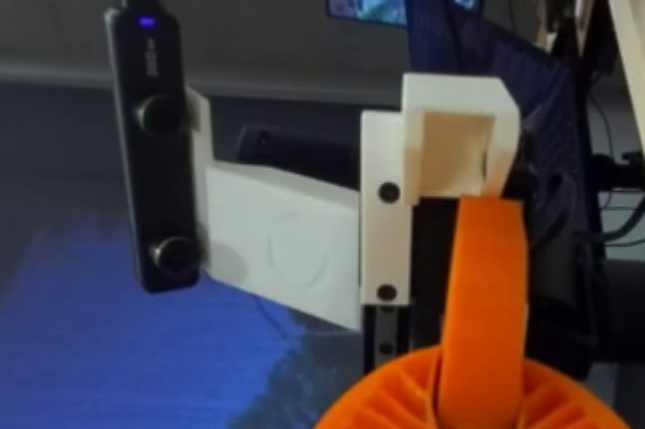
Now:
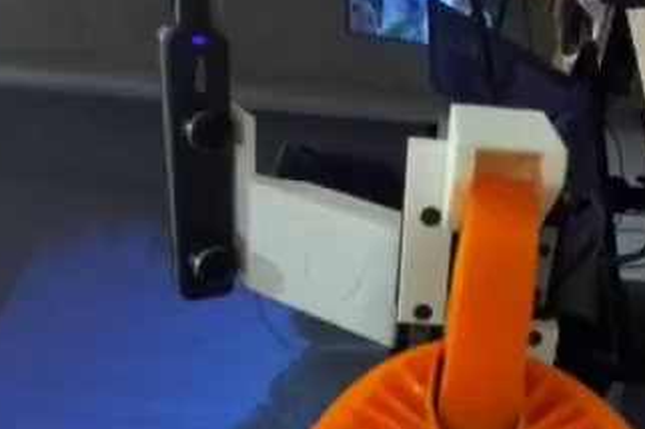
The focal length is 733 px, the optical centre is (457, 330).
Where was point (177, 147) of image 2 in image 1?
[130, 133]
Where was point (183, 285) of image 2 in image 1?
[145, 278]
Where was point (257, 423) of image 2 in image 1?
[257, 414]
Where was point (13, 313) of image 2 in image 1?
[5, 313]
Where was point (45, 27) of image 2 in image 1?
[24, 21]
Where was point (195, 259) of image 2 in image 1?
[155, 250]
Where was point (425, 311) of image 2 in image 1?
[390, 292]
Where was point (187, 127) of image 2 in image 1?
[138, 112]
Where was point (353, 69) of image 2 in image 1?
[338, 54]
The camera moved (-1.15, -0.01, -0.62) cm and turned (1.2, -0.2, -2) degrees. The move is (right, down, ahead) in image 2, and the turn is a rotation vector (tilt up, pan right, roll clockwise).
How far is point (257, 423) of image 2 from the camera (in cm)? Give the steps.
In image 1: (257, 414)
Lens distortion: small
Without the rotation = (257, 414) rotated by (-1.2, 0.2, 2) degrees = (256, 422)
Parallax in x = 256 - 257 = -1 px, too small to triangulate
Estimated depth ≈ 243.8 cm
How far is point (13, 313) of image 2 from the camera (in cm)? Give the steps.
In image 1: (5, 313)
Lens distortion: small
Without the rotation = (5, 313) rotated by (-1.2, 0.2, 2) degrees = (9, 313)
Parallax in x = 9 - 13 = -4 px, too small to triangulate
Estimated depth ≈ 252.4 cm
